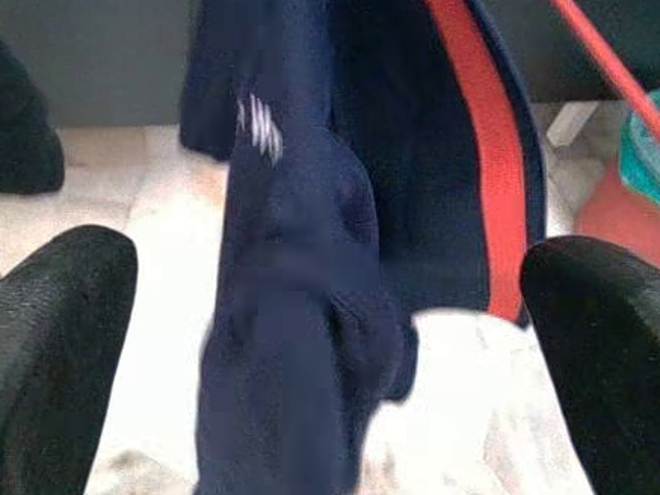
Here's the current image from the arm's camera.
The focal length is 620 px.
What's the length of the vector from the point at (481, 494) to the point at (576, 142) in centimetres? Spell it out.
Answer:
sixty-nine centimetres
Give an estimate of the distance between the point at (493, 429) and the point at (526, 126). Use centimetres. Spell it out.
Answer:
eighty-one centimetres
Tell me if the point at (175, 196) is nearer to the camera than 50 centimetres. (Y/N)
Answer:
N
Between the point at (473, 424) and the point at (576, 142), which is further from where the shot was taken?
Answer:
the point at (576, 142)
